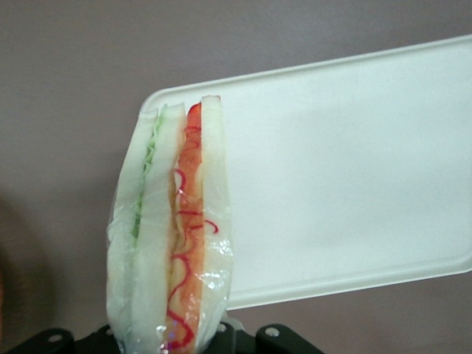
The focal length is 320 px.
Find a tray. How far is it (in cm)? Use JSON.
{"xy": [350, 150], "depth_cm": 34.9}
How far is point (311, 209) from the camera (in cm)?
36.7
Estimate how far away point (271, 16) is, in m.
0.314
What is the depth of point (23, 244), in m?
0.378
